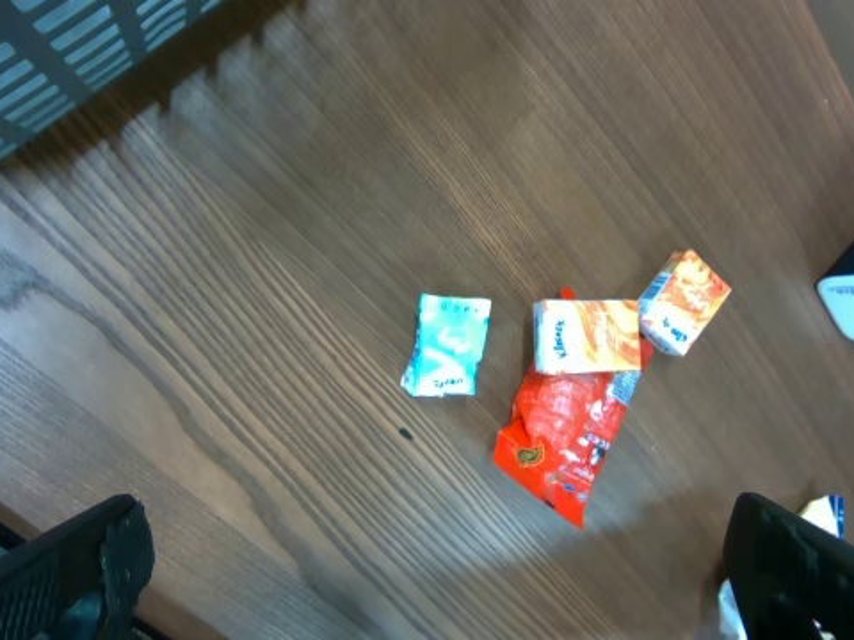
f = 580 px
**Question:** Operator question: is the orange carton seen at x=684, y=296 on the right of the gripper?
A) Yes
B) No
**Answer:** A) Yes

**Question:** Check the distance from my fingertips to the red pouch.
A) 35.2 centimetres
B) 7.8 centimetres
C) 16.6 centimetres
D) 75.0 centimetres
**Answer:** A) 35.2 centimetres

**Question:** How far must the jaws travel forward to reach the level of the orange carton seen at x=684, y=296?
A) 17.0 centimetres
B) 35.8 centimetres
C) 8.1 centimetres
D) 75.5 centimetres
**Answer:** B) 35.8 centimetres

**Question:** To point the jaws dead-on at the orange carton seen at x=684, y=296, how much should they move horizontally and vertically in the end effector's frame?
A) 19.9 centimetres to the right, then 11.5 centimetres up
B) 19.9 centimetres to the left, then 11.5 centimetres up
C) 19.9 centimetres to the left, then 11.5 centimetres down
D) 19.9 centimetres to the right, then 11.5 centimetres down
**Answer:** D) 19.9 centimetres to the right, then 11.5 centimetres down

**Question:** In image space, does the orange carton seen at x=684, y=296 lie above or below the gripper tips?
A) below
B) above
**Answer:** B) above

